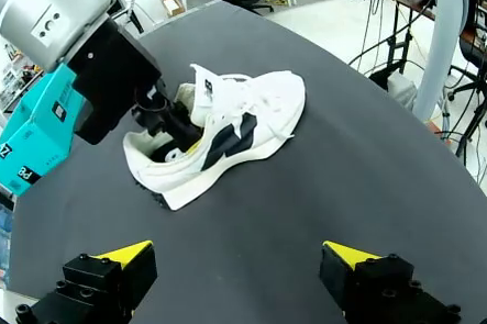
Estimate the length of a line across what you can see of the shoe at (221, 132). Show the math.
True size ~ 14.1 cm
Edge pixels: (178, 91), (251, 160)
Apparent size = sqrt((251 - 178)**2 + (160 - 91)**2) = 100 px
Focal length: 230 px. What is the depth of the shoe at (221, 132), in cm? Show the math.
Distance from the camera = focal length * true size / apparent size = 230 * 14.1 / 100 = 32.4 cm
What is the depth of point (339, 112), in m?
0.351
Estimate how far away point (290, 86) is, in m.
0.334
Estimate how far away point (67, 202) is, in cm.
39.6
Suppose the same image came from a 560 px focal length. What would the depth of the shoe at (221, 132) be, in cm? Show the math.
Distance from the camera = focal length * true size / apparent size = 560 * 14.1 / 100 = 79.0 cm
